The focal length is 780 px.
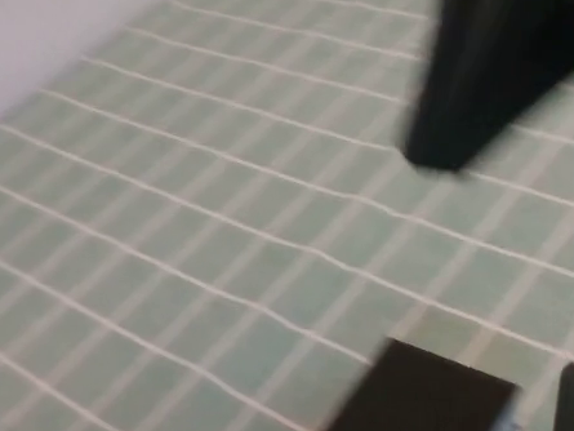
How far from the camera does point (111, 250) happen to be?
1.622 ft

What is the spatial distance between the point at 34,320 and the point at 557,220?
1.003 feet

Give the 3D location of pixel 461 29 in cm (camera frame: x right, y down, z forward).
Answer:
(4.3, -4.6, 19.5)

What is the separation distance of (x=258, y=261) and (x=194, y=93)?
189 mm

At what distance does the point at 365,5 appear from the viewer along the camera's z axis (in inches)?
24.12

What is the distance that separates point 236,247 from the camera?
46.7 centimetres

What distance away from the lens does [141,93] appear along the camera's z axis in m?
0.612

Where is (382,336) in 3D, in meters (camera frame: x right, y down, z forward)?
(0.049, 0.062, 0.393)

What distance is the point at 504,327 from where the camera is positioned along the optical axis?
377 millimetres

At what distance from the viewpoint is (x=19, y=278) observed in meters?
0.498

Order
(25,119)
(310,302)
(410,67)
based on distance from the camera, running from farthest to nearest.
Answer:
(25,119) > (410,67) > (310,302)

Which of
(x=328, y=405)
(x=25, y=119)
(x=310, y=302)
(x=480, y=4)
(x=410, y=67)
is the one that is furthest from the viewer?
(x=25, y=119)

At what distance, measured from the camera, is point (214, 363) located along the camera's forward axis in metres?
0.409

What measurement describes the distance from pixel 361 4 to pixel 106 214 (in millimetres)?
259

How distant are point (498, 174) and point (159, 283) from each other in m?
0.209

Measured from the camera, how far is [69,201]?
54.1 cm

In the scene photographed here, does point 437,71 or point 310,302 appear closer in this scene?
point 437,71

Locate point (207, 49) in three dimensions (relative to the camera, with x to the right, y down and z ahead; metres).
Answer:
(-0.063, -0.131, 0.631)

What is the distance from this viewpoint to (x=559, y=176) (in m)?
0.437

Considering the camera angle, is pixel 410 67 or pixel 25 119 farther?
pixel 25 119

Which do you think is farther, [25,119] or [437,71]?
[25,119]

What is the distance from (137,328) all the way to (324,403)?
0.126 metres

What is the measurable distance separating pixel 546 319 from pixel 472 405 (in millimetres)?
84
